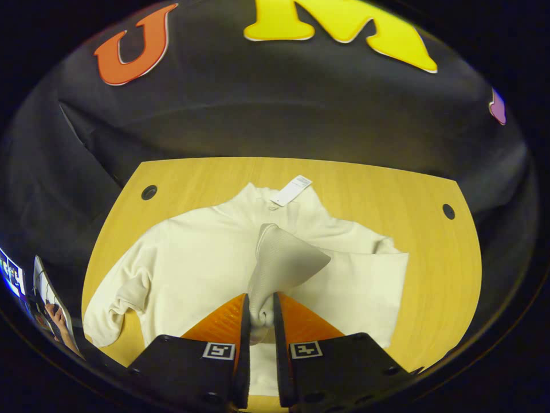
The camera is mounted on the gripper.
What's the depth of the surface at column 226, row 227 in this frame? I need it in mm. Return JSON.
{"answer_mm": 350}
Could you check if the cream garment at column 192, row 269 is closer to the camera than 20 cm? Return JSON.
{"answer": false}
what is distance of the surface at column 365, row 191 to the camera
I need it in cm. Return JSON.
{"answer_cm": 40.5}
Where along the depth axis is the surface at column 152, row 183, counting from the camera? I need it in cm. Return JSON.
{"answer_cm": 45.9}
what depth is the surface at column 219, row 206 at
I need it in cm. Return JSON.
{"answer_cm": 37.4}
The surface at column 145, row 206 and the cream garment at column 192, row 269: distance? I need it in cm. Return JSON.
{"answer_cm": 26.7}
